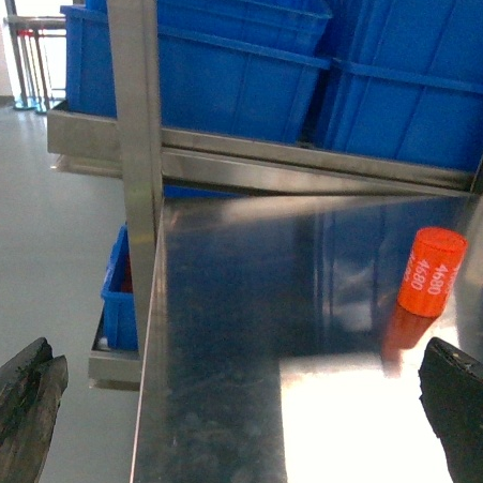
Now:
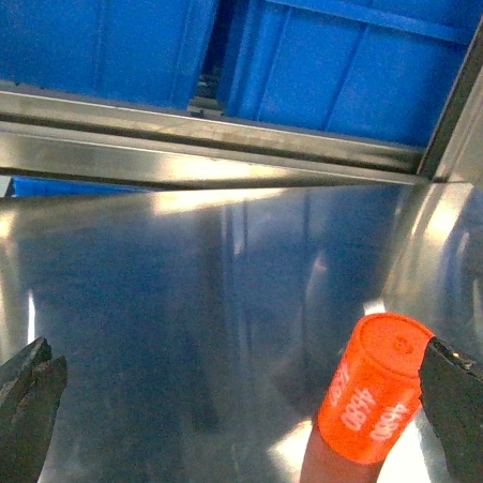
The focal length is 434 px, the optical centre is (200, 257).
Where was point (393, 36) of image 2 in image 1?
[445, 93]
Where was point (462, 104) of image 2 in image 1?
out of view
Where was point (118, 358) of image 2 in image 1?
[274, 271]
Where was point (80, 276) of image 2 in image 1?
[240, 237]
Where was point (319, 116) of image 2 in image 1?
[391, 149]
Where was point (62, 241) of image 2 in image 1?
[224, 220]
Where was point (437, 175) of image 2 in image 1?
out of view
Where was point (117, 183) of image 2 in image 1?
[250, 192]
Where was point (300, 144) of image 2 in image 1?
[378, 167]
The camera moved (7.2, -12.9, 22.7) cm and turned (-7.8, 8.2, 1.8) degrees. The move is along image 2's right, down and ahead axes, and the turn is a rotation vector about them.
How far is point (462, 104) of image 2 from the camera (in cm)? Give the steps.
In image 1: out of view, so can't triangulate
Depth ≈ 51.6 cm
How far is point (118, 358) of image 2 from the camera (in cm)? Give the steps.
In image 1: (274, 271)
Lens distortion: small
Corrected for the turn = (274, 271) rotated by (7.8, -8.2, -1.8) degrees = (211, 211)
Parallax in y = 211 - 358 = -147 px
Pixels from centre = 211 - 257 = -46 px
Depth = (focal length × move down - pixels from centre × move ahead) / parallax = (434 × (-12.9) - (-46) × 22.7) / (-147) = (-5598.6 - (-1044.2)) / (-147) = -4554.4 / (-147) = 31.0 cm
